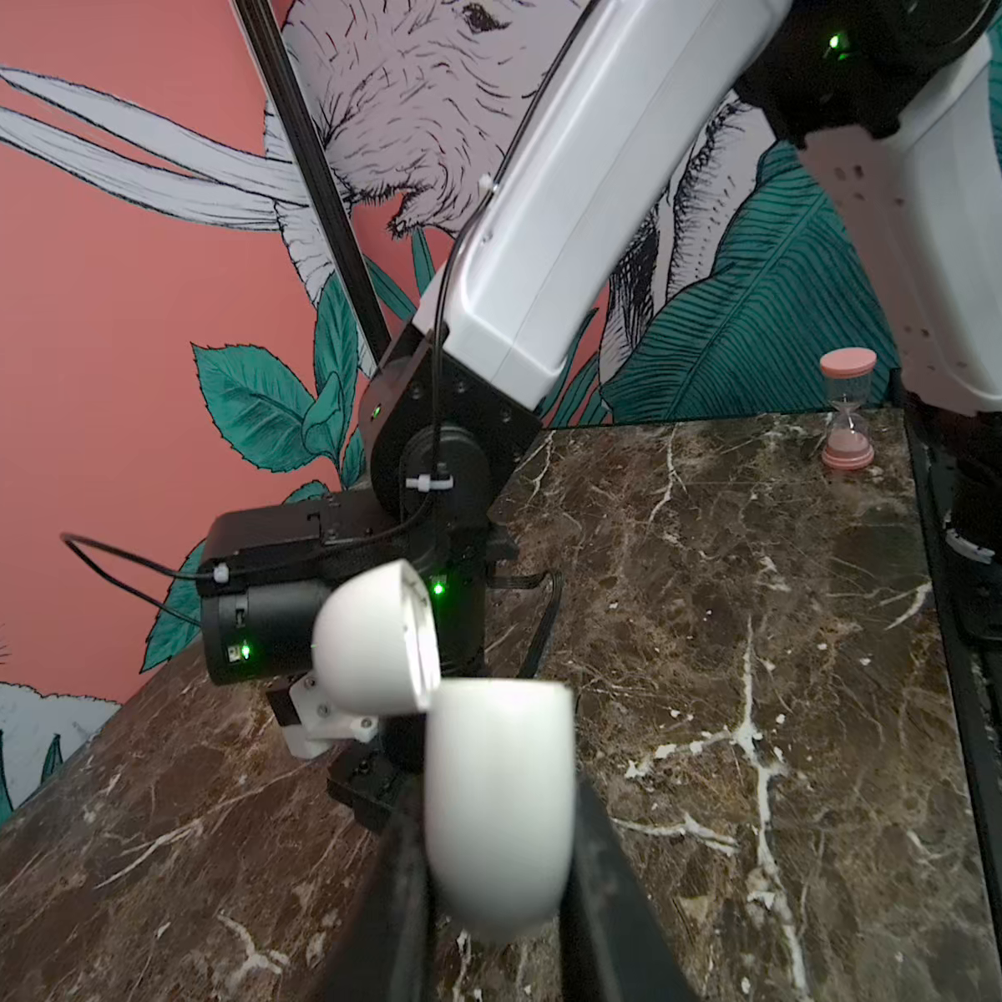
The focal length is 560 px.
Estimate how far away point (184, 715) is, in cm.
55.1
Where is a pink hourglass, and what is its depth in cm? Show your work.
Pixel: (849, 363)
Edge pixels: (848, 347), (848, 469)
Size in the image = 469 - 347 = 122 px
Physical size: about 11.1 cm
Distance = focal length * physical size / size in the image = 560 * 11.1 / 122 = 51.0 cm
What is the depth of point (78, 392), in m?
0.606
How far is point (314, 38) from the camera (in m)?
0.764
